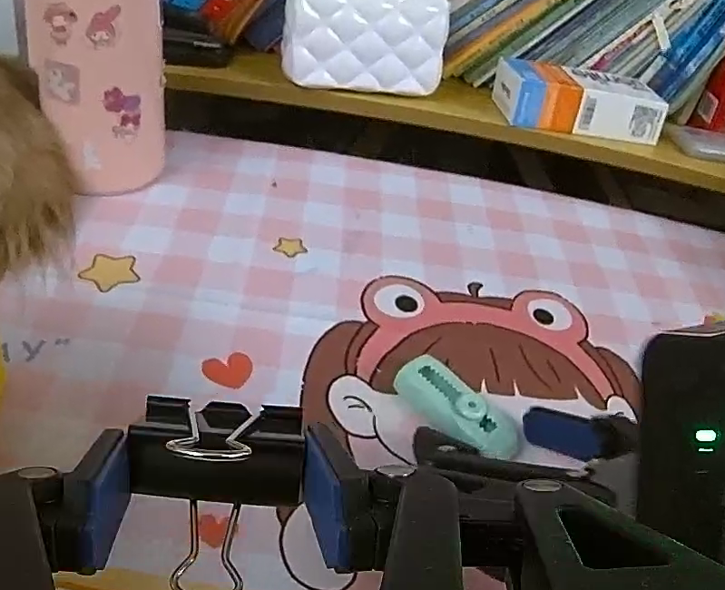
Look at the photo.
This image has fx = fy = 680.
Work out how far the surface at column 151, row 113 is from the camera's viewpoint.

16.2in

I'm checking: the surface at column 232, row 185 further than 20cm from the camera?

yes

